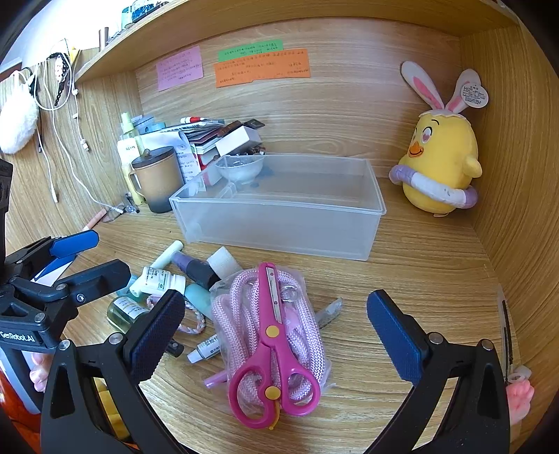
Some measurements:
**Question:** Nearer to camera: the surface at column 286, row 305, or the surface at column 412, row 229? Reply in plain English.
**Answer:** It's the surface at column 286, row 305.

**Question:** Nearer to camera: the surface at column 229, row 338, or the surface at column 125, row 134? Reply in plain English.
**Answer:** It's the surface at column 229, row 338.

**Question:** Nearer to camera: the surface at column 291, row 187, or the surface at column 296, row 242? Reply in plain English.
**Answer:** It's the surface at column 296, row 242.

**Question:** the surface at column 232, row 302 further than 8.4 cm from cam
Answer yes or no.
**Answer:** yes

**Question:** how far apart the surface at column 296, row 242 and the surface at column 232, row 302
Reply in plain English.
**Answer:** Roughly 11.3 cm.

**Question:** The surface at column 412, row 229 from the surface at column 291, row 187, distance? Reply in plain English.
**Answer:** About 21.6 cm.

